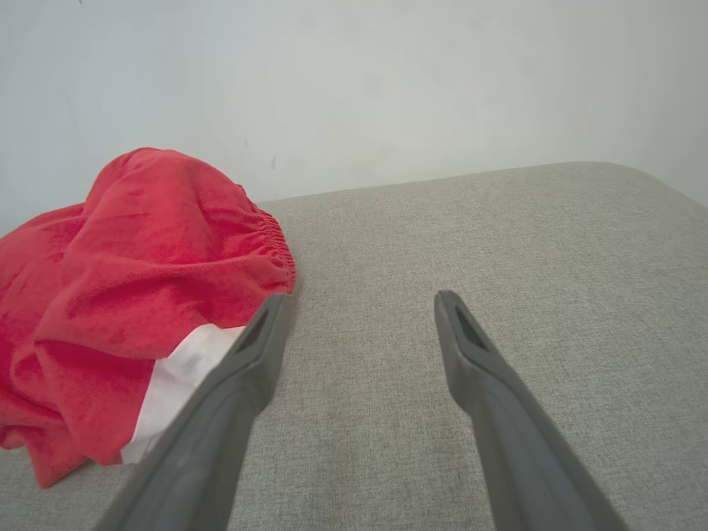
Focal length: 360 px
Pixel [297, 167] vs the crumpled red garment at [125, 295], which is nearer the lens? the crumpled red garment at [125, 295]
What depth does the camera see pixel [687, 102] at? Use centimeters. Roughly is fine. 51cm
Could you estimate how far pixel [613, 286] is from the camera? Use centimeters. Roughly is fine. 23cm
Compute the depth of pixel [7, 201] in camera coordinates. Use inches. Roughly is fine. 25in
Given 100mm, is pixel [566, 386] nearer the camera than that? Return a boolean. false
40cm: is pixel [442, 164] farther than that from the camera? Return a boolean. true
